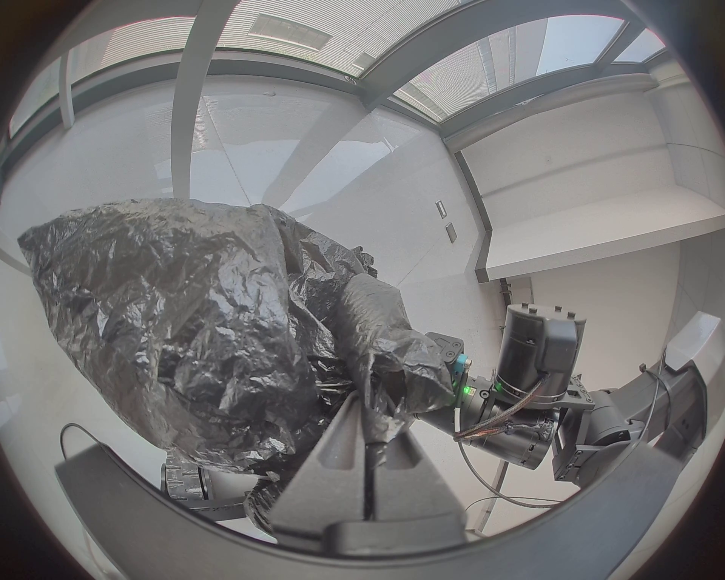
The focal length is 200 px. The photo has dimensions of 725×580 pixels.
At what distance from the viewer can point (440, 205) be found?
3.751 ft

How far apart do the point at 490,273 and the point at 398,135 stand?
1.19 meters

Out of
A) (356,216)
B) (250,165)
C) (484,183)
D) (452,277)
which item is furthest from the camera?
(484,183)

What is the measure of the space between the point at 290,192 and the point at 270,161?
10.2cm

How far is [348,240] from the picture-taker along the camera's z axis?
569 mm

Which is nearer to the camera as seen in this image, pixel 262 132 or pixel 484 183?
pixel 262 132

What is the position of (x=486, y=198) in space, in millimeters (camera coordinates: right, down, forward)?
(1475, -1121, 1962)

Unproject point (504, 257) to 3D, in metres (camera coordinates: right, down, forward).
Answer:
(1.156, -0.279, 1.367)

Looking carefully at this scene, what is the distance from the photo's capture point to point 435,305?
864 millimetres

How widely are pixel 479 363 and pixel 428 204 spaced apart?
1139 millimetres

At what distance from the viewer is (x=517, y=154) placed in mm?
1461

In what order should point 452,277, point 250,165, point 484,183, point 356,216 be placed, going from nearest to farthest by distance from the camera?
point 250,165, point 356,216, point 452,277, point 484,183

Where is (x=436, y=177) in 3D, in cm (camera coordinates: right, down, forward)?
(51.7, -80.8, 120.9)

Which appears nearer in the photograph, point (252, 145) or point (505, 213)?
point (252, 145)

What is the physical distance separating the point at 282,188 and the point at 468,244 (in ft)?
4.70

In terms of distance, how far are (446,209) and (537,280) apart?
67.32 inches

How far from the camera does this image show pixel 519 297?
205.0 centimetres

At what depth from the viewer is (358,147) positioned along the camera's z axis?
0.67 metres

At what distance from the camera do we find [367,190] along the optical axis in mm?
663

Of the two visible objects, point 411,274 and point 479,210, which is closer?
point 411,274

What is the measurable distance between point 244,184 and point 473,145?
2440 mm

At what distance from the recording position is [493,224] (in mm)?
2058

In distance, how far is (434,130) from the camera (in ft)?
5.02
